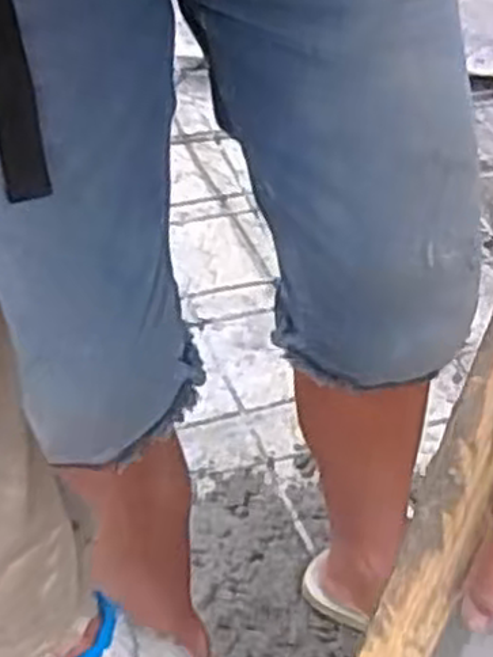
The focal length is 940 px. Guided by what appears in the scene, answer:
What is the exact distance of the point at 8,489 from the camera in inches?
14.30

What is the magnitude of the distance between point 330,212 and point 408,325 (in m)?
0.119

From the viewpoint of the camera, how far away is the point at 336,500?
90.3 centimetres

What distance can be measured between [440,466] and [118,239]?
0.262 meters

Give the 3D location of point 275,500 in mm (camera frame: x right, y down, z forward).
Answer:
(39, 225, 1228)

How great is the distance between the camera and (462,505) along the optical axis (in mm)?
423

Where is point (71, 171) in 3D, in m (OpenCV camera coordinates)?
(-0.096, -0.087, 0.543)

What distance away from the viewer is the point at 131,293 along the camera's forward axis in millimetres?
608

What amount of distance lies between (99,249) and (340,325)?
20.5 cm

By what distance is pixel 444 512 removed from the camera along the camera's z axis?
42.3 centimetres

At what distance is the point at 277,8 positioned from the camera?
0.534m

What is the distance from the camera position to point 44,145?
1.723 ft

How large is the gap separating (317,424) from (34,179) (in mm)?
413

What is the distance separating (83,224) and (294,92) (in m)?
0.148

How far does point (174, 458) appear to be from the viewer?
2.490ft

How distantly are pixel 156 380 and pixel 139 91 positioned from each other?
213 millimetres

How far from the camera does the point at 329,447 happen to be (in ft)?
2.864

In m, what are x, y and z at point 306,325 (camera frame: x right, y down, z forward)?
(0.047, -0.002, 0.728)
